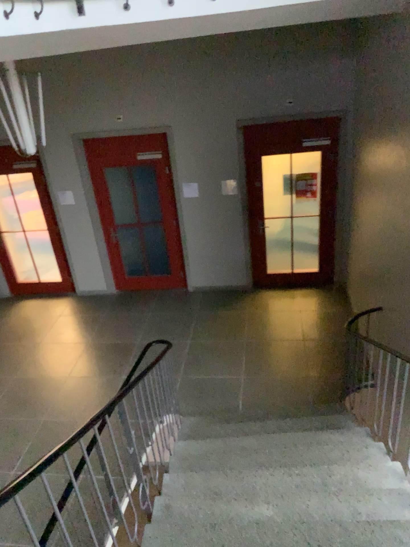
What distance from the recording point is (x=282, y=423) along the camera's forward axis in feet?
13.6

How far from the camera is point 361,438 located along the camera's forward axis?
3736 mm

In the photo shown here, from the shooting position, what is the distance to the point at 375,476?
3043mm

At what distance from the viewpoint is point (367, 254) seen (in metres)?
4.73

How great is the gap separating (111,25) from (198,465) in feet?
9.87

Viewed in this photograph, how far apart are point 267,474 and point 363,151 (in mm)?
3042

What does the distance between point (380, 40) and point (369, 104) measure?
53 cm

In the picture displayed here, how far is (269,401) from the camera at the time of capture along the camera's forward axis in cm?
468

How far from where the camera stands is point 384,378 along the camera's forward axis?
442 cm

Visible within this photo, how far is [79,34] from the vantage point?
2.86m

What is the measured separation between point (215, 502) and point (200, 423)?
1.52 metres

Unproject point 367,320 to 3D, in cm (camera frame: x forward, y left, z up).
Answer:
(481, -172, -56)

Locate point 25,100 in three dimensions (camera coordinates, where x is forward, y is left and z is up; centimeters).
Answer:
(379, 148, 139)

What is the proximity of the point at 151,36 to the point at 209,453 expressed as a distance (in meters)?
3.04

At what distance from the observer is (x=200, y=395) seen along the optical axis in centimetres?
490

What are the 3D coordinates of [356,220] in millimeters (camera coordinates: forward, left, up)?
(4707, -1573, 489)

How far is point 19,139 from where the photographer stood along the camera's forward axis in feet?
13.1
